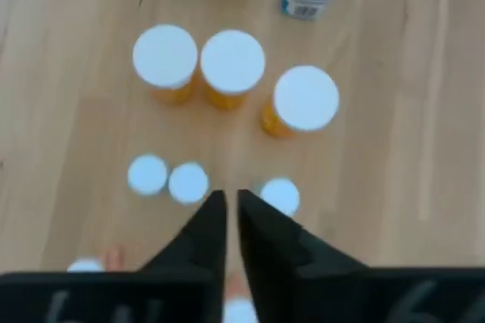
The white cap at (233, 59) is roughly 4.2 cm across.
The range from the camera to the white cap at (233, 59) is 20.5 cm.
